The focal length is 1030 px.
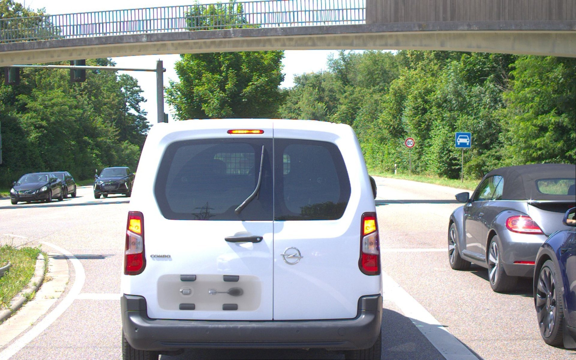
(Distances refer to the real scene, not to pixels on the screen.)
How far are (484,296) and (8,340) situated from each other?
547 cm

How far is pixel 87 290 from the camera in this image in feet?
39.8

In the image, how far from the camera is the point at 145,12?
3853 centimetres

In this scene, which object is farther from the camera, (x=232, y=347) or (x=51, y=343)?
(x=51, y=343)

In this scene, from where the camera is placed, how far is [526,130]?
156 feet

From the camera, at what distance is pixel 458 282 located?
13.1 m

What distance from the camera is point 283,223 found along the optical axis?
6.60 meters

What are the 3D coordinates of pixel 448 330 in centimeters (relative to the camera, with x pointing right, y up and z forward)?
(146, -138, 927)

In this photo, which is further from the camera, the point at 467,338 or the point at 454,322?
the point at 454,322

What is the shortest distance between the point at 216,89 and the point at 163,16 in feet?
28.7

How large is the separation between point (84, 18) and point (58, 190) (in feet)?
36.0

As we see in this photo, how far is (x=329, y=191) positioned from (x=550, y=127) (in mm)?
42887

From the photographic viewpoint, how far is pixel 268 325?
6.62m

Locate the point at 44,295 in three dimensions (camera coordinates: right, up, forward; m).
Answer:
(-2.73, -1.34, 11.64)

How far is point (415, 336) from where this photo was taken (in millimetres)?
9023

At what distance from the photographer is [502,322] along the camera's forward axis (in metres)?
9.83

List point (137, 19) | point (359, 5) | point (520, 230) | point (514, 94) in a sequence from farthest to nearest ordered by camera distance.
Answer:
point (514, 94) → point (137, 19) → point (359, 5) → point (520, 230)

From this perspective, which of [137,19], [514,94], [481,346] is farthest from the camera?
[514,94]

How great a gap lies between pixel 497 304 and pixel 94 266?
633 cm

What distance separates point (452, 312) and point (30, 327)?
165 inches

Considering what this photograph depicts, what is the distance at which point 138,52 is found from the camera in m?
39.6

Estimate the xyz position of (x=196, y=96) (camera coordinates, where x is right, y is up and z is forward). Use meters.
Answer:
(-4.24, 3.78, 48.67)

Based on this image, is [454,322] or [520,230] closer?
[454,322]
